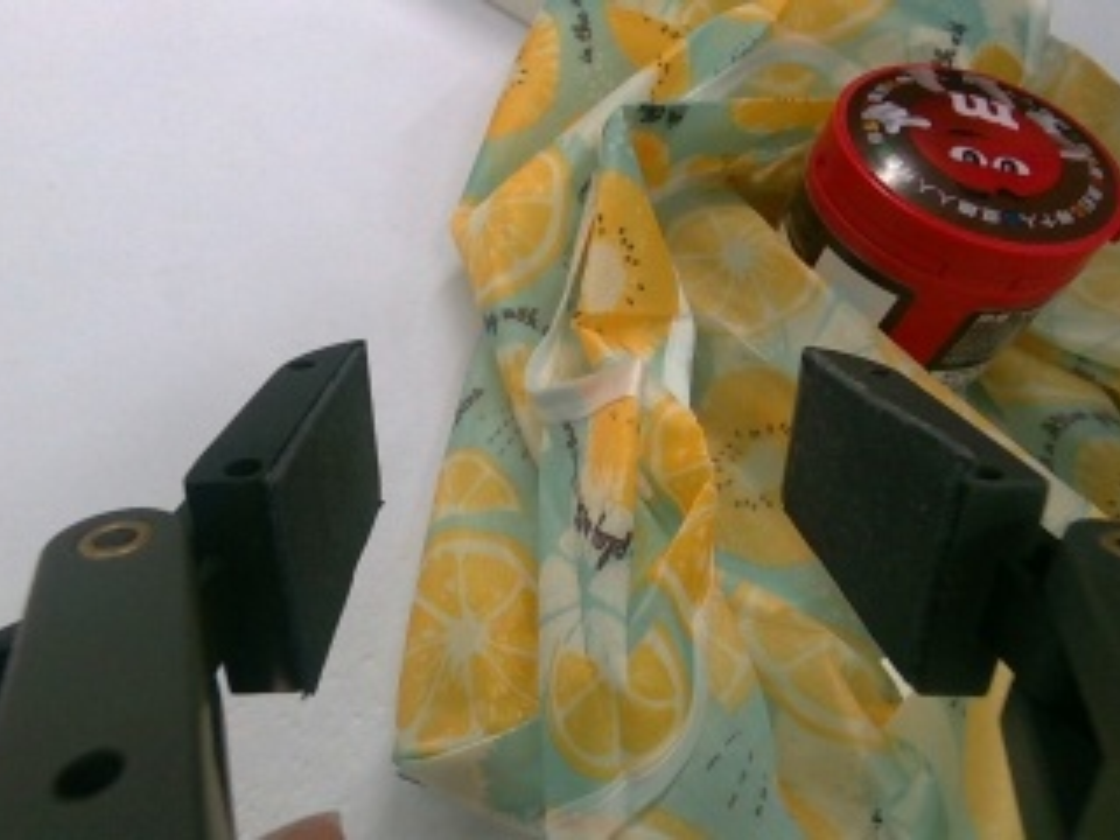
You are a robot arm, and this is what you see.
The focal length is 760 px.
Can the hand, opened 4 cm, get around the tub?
no
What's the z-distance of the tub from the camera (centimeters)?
15.3 cm
